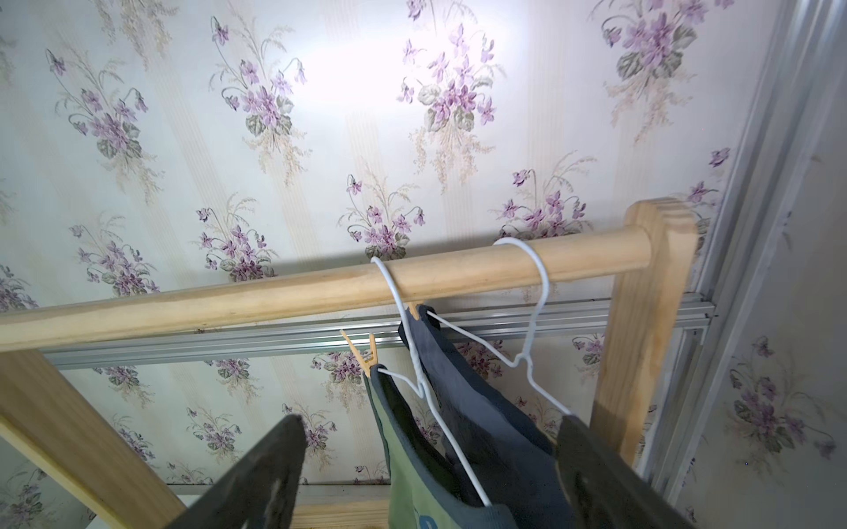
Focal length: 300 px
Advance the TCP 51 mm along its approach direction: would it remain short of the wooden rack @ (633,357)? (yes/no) yes
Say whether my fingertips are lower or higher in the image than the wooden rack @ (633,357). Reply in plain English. In the image, the fingertips appear lower than the wooden rack @ (633,357).
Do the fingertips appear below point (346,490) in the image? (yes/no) No.
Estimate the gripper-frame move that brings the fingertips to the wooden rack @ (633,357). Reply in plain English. You'd move 150 mm to the right, 67 mm down and 104 mm forward.
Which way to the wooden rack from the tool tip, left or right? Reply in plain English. Right.
